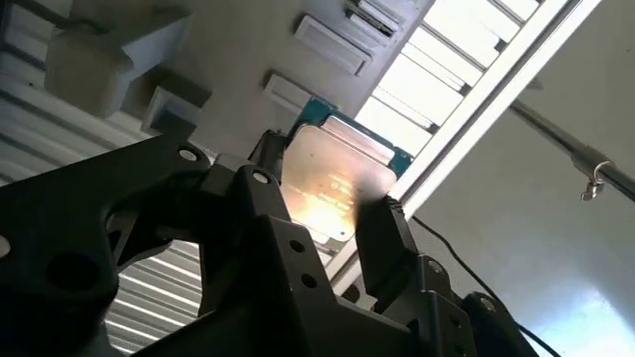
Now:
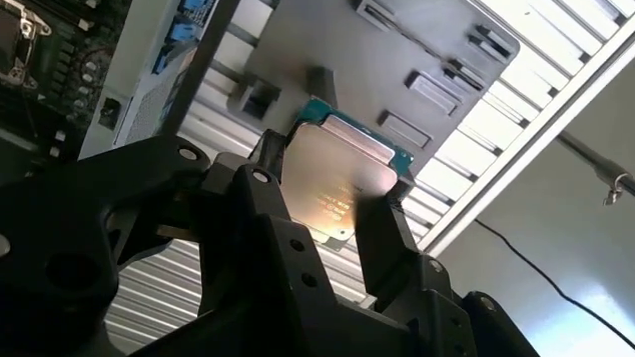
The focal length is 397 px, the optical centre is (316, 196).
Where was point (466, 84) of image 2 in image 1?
[372, 29]
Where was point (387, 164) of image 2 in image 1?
moved
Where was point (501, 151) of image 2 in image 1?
[437, 127]
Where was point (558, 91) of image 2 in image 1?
[506, 43]
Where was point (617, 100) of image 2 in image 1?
[608, 88]
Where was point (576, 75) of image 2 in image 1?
[530, 19]
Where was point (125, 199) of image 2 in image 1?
on the gripper
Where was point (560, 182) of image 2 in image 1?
[548, 178]
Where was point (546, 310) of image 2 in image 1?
[536, 314]
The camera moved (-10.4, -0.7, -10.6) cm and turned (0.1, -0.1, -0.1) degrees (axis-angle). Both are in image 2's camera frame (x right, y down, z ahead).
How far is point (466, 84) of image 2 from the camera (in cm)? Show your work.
In image 1: (372, 29)
Lens distortion: small
Without the rotation = (372, 29) rotated by (-0.1, 0.1, 0.1) degrees = (373, 30)
Shift in x = 373 - 466 = -93 px
Pixels from centre = 373 - 316 = 57 px
Depth = (focal length * move right - pixels from centre * move ahead) / shift = (397 * (-10.4) - 57 * (-10.6)) / (-93) = (-4128.8 - (-604.2)) / (-93) = -3524.6 / (-93) = 37.9 cm
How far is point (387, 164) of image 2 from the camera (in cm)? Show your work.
In image 1: it moved, so can't triangulate
Depth ~ 14.2 cm
